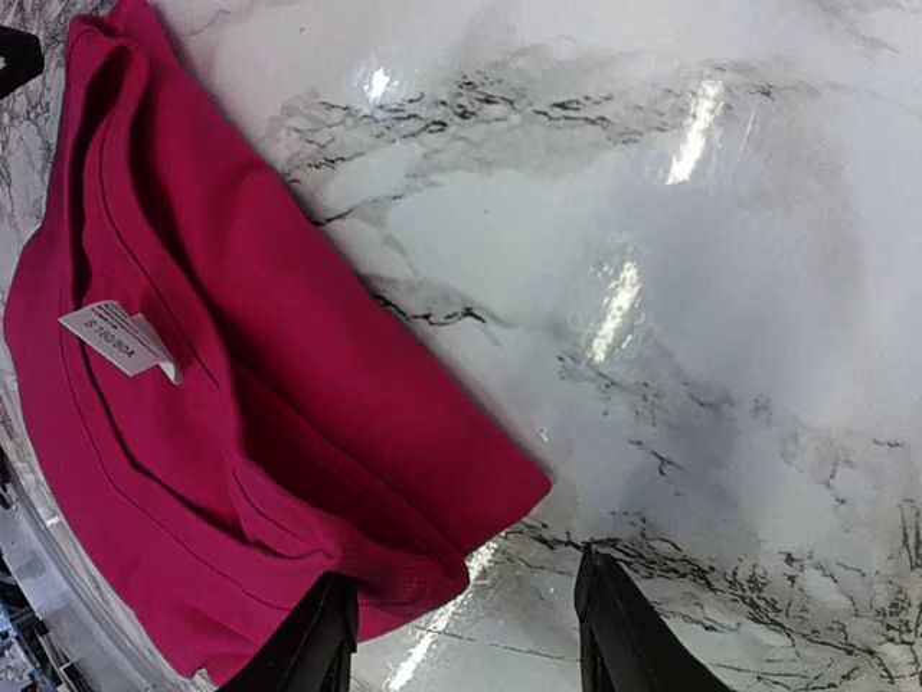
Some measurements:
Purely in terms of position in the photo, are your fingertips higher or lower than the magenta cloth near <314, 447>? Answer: Lower.
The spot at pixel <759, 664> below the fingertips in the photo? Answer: Yes.
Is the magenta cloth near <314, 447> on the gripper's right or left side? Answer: Left.
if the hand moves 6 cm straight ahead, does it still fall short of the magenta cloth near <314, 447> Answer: No.
